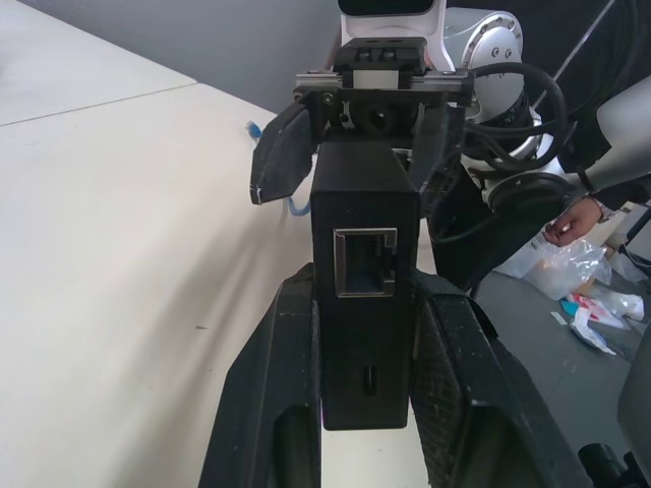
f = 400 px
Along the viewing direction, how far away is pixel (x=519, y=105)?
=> Somewhere near 10.7 in.
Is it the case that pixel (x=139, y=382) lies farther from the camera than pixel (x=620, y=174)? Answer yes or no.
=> No
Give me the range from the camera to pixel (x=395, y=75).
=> I'd say 6.4 in.
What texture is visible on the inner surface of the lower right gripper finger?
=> It has a fine, grid-like texture.
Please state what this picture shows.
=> The picture shows a small black box with a rectangular metal-framed port held between robotic grippers above a white table.
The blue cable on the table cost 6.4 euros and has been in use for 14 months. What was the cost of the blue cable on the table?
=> The blue cable cost 6.4 euros.
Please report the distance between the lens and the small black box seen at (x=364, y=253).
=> Looks like 3.1 in.
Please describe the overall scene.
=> In the foreground, dark gripper fingers hold a black box with a socket-like opening, while another gripper on a robot arm is positioned at its far end. A white table surface fills the left side, with part of a blue cable visible behind the gripper. On the right, a person's hand, plastic bags and assorted items can be seen in the background above a grey floor.
